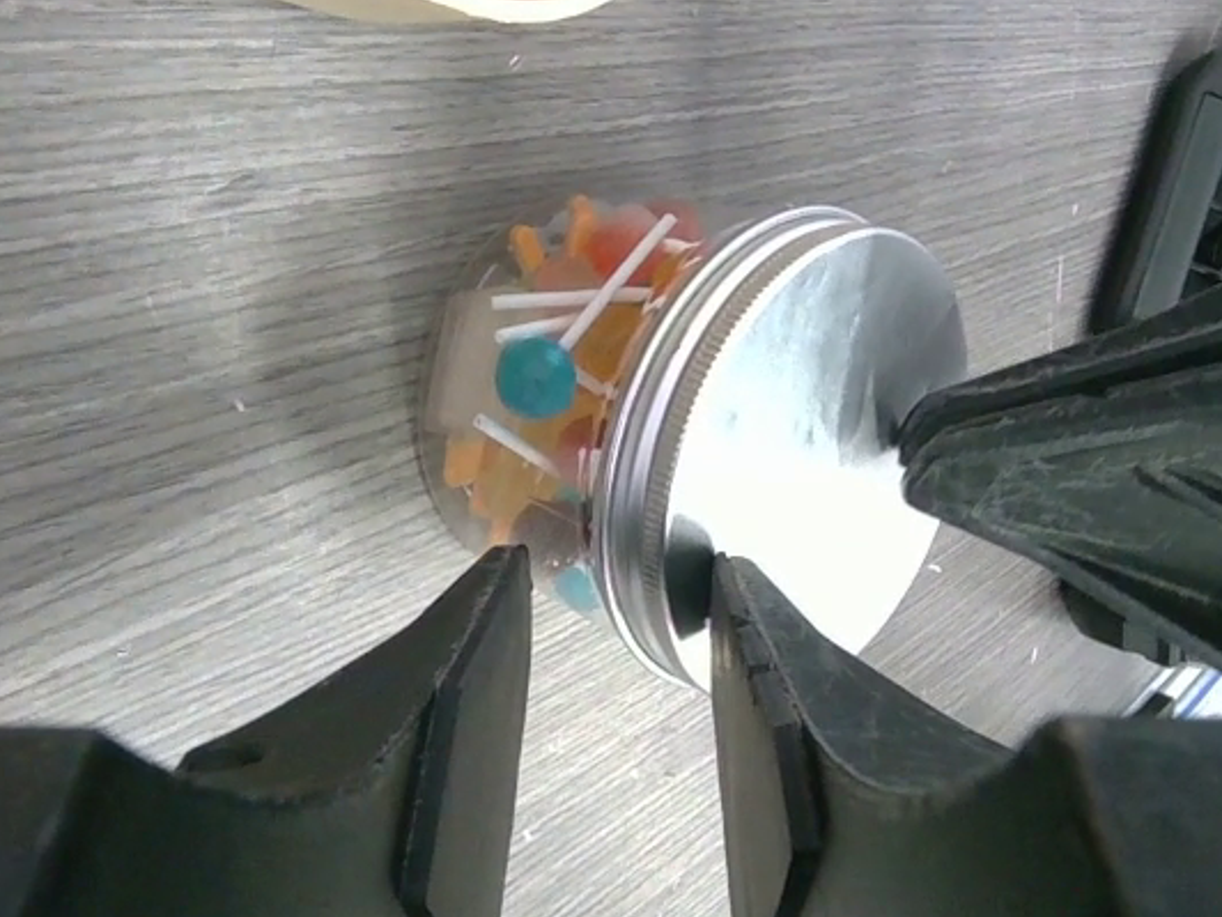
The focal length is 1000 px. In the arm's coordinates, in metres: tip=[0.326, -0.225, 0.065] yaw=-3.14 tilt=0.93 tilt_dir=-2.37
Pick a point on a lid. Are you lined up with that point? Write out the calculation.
Lid: at (802, 343)
Where the gripper would land, going straight down: (612, 571)
Gap right in the picture ≈ 0.027 m
Gap up in the picture ≈ 0.033 m
Picture right, in the arm's axes = (cos(yaw), sin(yaw)) = (cos(-3.14), sin(-3.14)) = (-1.000, -0.002)
Picture up, in the arm's axes = (-sin(yaw), cos(yaw)) = (0.002, -1.000)
Move = gap right * picture right + gap up * picture up = 0.027 * (-1.000, -0.002) + 0.033 * (0.002, -1.000) = (-0.027, -0.033) m
Goal = tip + move = (0.326, -0.225) + (-0.027, -0.033) = (0.299, -0.258) m
Distance to move = sqrt((-0.027)^2 + (-0.033)^2) = 0.043 m
Lined up (within 0.02 m)? 0.043 >= 0.02, so no
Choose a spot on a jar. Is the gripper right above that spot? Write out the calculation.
Jar: at (687, 364)
Where the gripper would land, going straight down: (612, 571)
Gap right in the picture ≈ 0.006 m
Gap up in the picture ≈ 0.032 m
Picture right, in the arm's axes = (cos(yaw), sin(yaw)) = (cos(-3.14), sin(-3.14)) = (-1.000, -0.002)
Picture up, in the arm's axes = (-sin(yaw), cos(yaw)) = (0.002, -1.000)
Move = gap right * picture right + gap up * picture up = 0.006 * (-1.000, -0.002) + 0.032 * (0.002, -1.000) = (-0.006, -0.032) m
Goal = tip + move = (0.326, -0.225) + (-0.006, -0.032) = (0.320, -0.257) m
Distance to move = sqrt((-0.006)^2 + (-0.032)^2) = 0.033 m
Lined up (within 0.02 m)? 0.033 >= 0.02, so no
